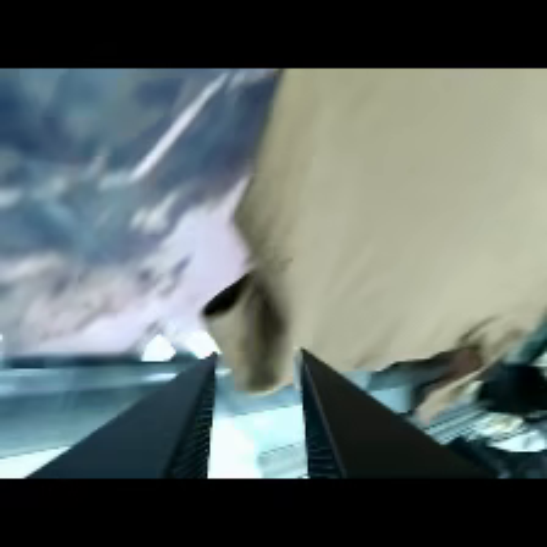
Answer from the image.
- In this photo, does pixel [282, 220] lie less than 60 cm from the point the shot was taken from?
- yes
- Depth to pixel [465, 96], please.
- 29.9 cm
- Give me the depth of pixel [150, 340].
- 27.2 cm
